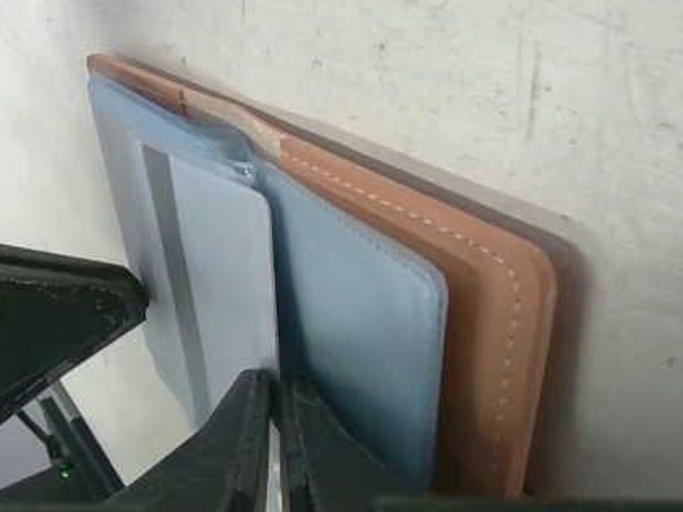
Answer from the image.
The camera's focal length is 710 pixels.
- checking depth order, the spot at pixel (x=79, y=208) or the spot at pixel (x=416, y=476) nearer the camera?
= spot at pixel (x=416, y=476)
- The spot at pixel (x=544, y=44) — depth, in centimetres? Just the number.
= 8.3
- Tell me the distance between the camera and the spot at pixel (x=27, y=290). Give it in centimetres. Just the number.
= 17.9
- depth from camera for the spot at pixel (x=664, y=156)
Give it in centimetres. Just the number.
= 7.5
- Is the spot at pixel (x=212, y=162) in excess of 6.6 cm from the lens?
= yes
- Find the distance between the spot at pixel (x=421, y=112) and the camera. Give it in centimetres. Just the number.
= 10.3
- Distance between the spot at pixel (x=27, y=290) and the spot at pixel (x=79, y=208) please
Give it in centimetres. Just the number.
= 11.7
